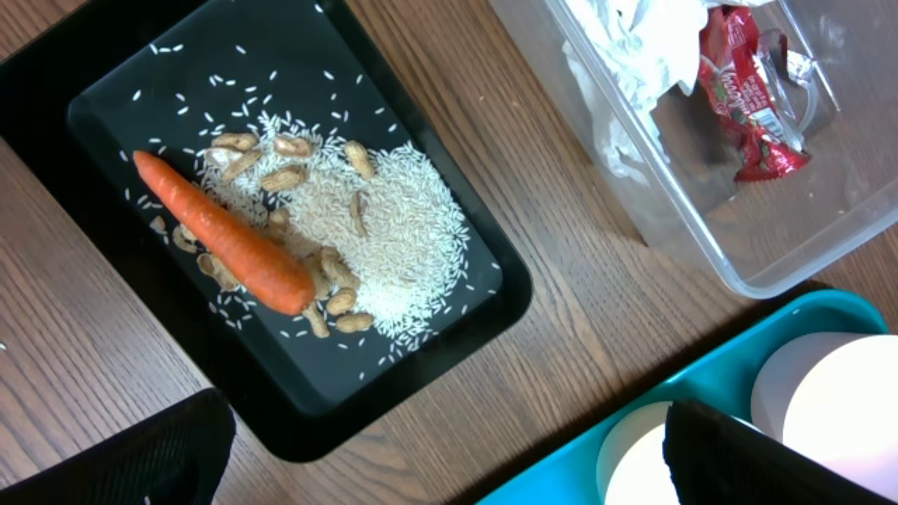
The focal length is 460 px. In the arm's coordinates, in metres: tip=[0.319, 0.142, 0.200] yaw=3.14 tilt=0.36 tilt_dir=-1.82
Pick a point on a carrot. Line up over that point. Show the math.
Carrot: pixel (275, 278)
Spot straight below the gripper: (420, 272)
Offset right in the picture ~ -0.084 m
Offset up in the picture ~ 0.001 m
Picture right, in the arm's axes = (cos(yaw), sin(yaw)) = (cos(3.14), sin(3.14)) = (-1.000, 0.002)
Picture up, in the arm's axes = (-sin(yaw), cos(yaw)) = (-0.002, -1.000)
Move = offset right * picture right + offset up * picture up = -0.084 * (-1.000, 0.002) + 0.001 * (-0.002, -1.000) = (0.084, -0.001) m
New position = tip + move = (0.319, 0.142) + (0.084, -0.001) = (0.403, 0.141) m
Length of the move = sqrt(0.084**2 + (-0.001)**2) = 0.084 m
Lined up already (within 0.02 m)? 0.084 >= 0.02, so no
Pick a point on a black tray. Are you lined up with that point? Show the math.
Black tray: pixel (303, 415)
Spot straight below the gripper: (420, 272)
Offset right in the picture ~ -0.079 m
Offset up in the picture ~ -0.099 m
Picture right, in the arm's axes = (cos(yaw), sin(yaw)) = (cos(3.14), sin(3.14)) = (-1.000, 0.002)
Picture up, in the arm's axes = (-sin(yaw), cos(yaw)) = (-0.002, -1.000)
Move = offset right * picture right + offset up * picture up = -0.079 * (-1.000, 0.002) + (-0.099) * (-0.002, -1.000) = (0.079, 0.099) m
New position = tip + move = (0.319, 0.142) + (0.079, 0.099) = (0.398, 0.241) m
Length of the move = sqrt(0.079**2 + 0.099**2) = 0.127 m
Lined up (within 0.02 m)? 0.127 >= 0.02, so no
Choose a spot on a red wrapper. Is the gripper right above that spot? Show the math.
Red wrapper: pixel (731, 75)
Spot straight below the gripper: (420, 272)
Offset right in the picture ~ 0.172 m
Offset up in the picture ~ 0.118 m
Picture right, in the arm's axes = (cos(yaw), sin(yaw)) = (cos(3.14), sin(3.14)) = (-1.000, 0.002)
Picture up, in the arm's axes = (-sin(yaw), cos(yaw)) = (-0.002, -1.000)
Move = offset right * picture right + offset up * picture up = 0.172 * (-1.000, 0.002) + 0.118 * (-0.002, -1.000) = (-0.172, -0.118) m
New position = tip + move = (0.319, 0.142) + (-0.172, -0.118) = (0.147, 0.024) m
Length of the move = sqrt((-0.172)**2 + (-0.118)**2) = 0.209 m
Lined up (within 0.02 m)? 0.209 >= 0.02, so no
